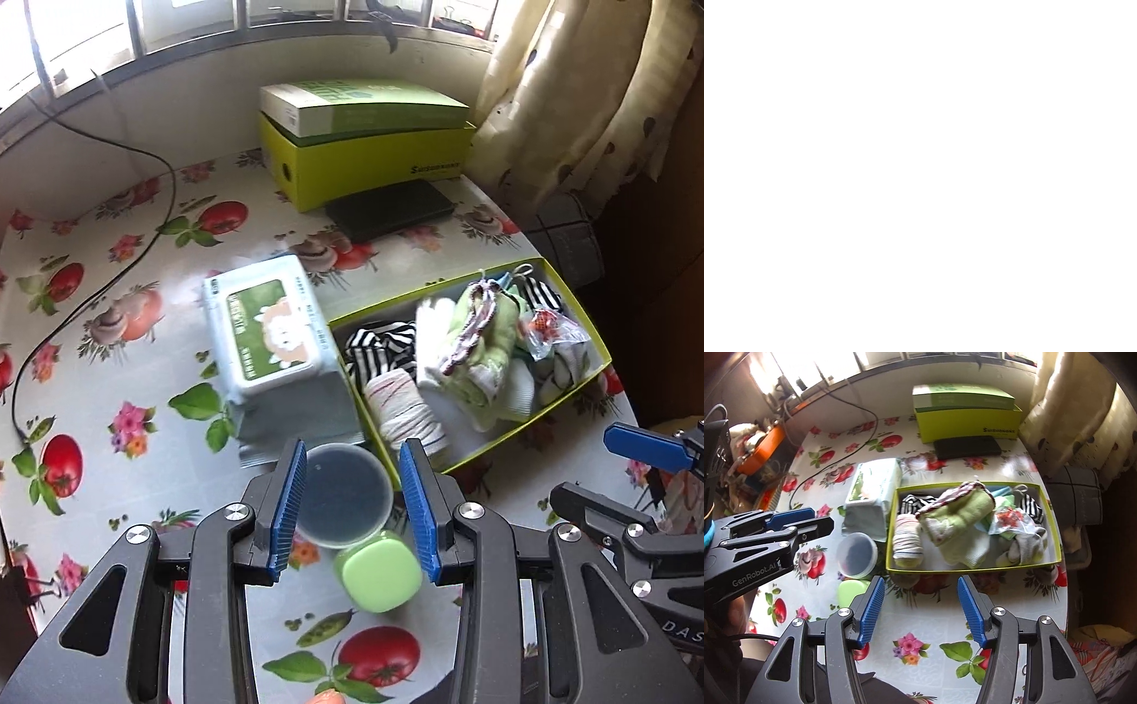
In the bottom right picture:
Give me the width of the rolled striped sock at column 907, row 541, please. 0.042m
How distant is the green towel at column 961, row 514 from the green soap case at column 852, row 590? 0.182m
Give an estimate of the overall length of the rolled striped sock at column 907, row 541. 0.084m
Report the depth value at the rolled striped sock at column 907, row 541. 0.241m
